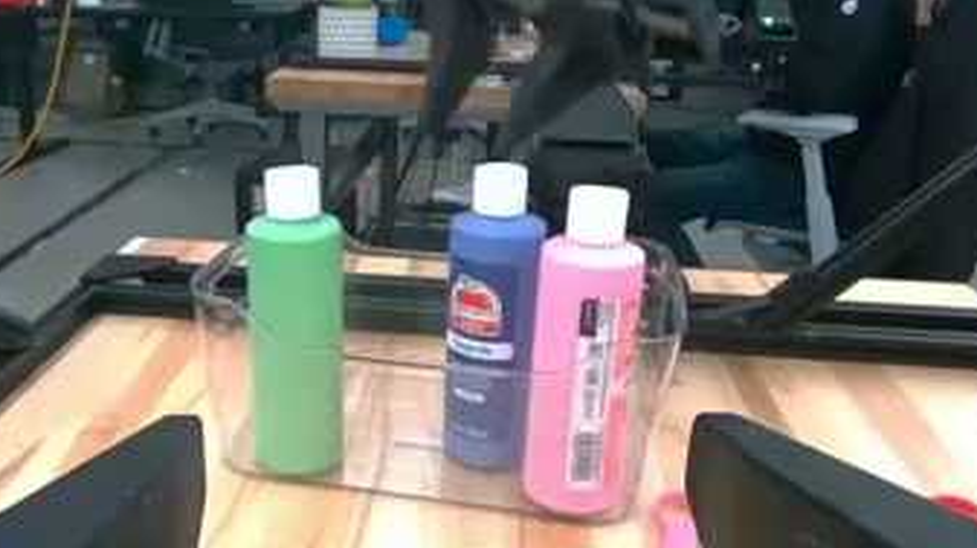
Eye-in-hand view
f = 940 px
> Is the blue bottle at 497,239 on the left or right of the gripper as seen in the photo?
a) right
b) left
a) right
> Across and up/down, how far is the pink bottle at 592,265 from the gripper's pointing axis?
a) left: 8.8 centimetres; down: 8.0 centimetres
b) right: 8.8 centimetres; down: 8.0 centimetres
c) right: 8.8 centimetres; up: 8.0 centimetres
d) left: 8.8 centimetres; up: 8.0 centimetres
b) right: 8.8 centimetres; down: 8.0 centimetres
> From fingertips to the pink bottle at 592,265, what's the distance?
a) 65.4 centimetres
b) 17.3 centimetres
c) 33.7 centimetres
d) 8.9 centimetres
c) 33.7 centimetres
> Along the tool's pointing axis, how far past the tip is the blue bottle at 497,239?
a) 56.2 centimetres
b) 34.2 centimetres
b) 34.2 centimetres
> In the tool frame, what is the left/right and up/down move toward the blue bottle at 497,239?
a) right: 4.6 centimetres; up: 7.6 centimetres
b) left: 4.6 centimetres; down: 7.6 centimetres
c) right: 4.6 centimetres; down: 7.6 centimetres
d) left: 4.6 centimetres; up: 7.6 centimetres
c) right: 4.6 centimetres; down: 7.6 centimetres
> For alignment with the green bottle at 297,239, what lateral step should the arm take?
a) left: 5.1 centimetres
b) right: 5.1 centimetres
a) left: 5.1 centimetres
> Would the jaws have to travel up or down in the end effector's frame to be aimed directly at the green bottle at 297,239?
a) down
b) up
a) down
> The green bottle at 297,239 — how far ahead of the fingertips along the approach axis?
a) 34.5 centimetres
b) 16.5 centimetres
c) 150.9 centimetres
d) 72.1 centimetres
a) 34.5 centimetres
